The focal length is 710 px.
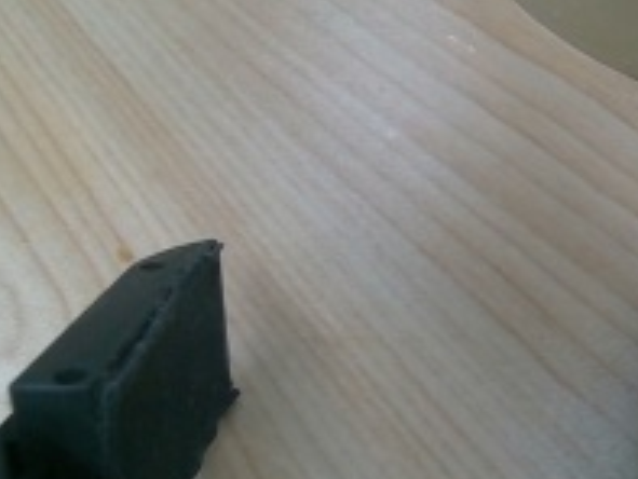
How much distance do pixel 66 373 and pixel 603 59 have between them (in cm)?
10.9

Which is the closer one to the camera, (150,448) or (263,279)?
(150,448)

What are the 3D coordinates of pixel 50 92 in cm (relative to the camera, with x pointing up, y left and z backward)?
(2.8, 5.0, -14.0)

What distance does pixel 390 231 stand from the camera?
11.7 centimetres

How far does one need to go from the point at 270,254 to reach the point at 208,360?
0.03 m

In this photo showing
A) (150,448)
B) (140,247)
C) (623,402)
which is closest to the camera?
(150,448)

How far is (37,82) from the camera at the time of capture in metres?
0.14

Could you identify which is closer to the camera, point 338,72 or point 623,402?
point 623,402

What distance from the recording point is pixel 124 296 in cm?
7.9

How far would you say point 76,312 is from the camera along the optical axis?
0.12 meters

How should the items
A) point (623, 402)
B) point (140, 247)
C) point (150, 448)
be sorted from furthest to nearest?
point (140, 247), point (623, 402), point (150, 448)

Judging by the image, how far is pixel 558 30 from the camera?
0.13 m

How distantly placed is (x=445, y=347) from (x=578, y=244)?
0.093 ft

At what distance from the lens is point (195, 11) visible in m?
0.15

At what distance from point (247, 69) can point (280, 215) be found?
34 millimetres

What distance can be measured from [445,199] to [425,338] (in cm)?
2.5

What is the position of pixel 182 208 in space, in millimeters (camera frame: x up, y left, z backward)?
(5, 22, -124)

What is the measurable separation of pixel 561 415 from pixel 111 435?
0.209 ft

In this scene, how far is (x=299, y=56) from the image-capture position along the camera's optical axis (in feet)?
0.45

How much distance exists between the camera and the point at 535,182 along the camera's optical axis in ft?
0.39

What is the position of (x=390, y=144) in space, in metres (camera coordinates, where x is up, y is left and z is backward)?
(0.017, -0.013, -0.125)

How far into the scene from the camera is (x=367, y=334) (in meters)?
0.11
